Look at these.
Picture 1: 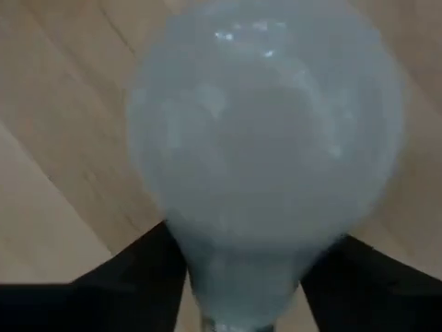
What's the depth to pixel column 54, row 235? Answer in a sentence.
The camera is 0.135 m from pixel column 54, row 235.

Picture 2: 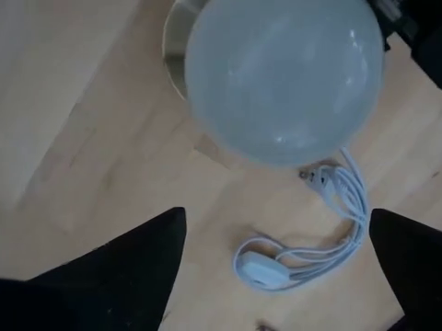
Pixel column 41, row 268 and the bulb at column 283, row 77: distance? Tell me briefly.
About 0.260 m apart.

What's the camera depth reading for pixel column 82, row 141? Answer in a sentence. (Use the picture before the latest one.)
That's 0.123 m.

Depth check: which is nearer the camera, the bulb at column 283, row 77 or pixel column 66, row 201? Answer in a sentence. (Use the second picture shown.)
The bulb at column 283, row 77 is nearer the lens.

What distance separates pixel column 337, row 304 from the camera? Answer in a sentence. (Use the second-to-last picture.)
It's 0.074 m away.

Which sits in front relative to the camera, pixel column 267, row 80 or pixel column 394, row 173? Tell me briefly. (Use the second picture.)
Pixel column 267, row 80.

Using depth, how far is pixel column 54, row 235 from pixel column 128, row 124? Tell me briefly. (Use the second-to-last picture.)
Straight line: 0.065 m.

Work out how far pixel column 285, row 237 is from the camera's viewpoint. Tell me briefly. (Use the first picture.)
Approximately 0.085 m.

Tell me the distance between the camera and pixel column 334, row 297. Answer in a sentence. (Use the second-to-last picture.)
The depth is 0.076 m.

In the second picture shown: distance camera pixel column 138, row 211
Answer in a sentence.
Pixel column 138, row 211 sits about 0.251 m away.

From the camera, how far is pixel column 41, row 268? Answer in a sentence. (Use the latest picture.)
It's 0.257 m away.

